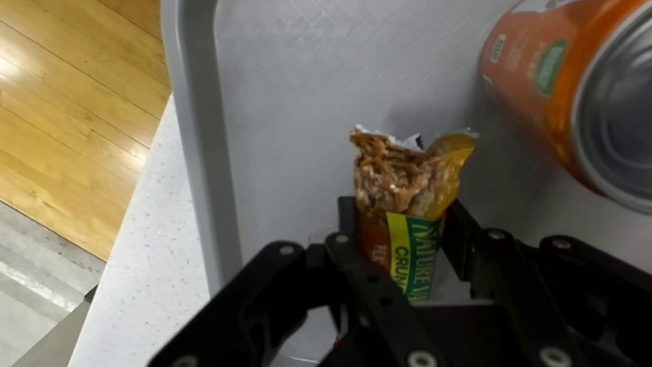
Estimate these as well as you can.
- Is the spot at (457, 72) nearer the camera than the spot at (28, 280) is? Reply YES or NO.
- YES.
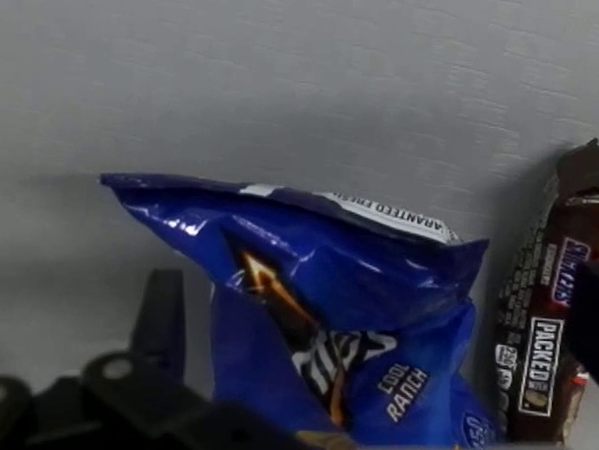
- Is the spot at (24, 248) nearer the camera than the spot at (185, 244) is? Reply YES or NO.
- NO.
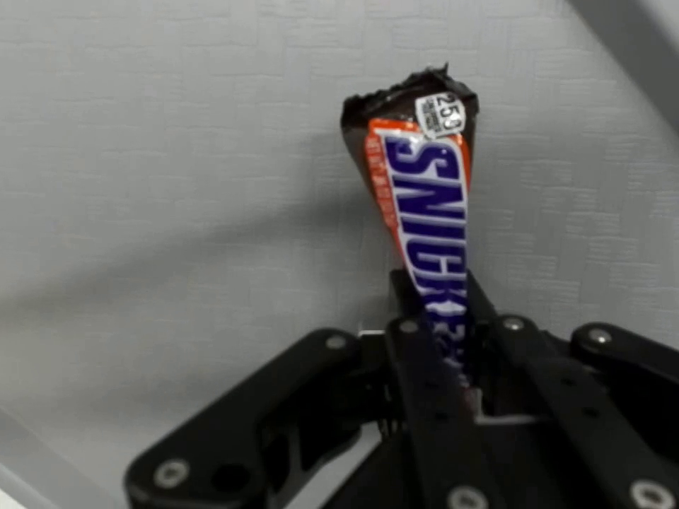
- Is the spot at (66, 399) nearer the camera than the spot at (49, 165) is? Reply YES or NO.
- NO.
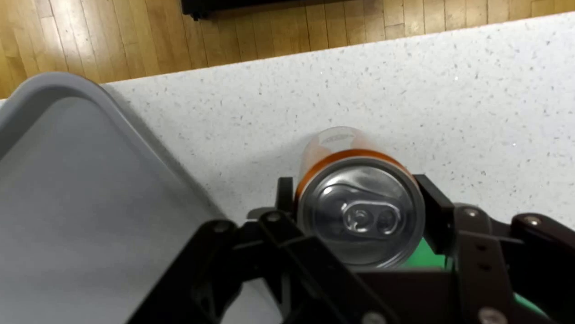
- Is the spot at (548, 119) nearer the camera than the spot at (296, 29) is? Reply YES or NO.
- YES.
